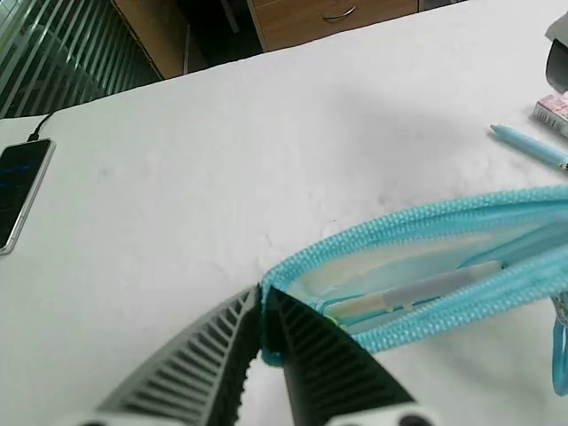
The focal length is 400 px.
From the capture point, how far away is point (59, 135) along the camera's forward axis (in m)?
0.547

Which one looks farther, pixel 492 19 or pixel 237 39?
pixel 237 39

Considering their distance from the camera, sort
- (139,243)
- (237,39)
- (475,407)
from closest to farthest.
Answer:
1. (475,407)
2. (139,243)
3. (237,39)

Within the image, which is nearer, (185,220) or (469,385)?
(469,385)

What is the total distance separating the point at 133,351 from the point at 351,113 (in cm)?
31.7

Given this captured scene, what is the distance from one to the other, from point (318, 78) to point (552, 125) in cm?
24.2

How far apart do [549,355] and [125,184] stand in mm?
429

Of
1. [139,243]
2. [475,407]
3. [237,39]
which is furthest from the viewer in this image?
[237,39]

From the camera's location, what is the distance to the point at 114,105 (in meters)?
0.551

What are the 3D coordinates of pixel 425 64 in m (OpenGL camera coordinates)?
(0.165, 0.156, -0.443)

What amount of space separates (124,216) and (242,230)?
0.464ft

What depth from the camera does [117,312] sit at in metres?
0.378

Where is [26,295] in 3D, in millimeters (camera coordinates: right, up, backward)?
(-255, -91, -416)

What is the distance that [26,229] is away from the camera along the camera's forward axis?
0.470 m

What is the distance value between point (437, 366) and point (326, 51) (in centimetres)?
37.4

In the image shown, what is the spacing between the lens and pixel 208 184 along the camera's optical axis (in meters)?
0.436

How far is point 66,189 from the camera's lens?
0.489 m

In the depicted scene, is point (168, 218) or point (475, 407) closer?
point (475, 407)

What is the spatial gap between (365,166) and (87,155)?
34.6cm

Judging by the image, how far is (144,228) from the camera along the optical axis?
42.5 centimetres

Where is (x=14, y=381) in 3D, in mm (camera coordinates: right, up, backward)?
(-238, -159, -368)

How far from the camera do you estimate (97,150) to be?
51.3cm

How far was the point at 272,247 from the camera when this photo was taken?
37.2 centimetres
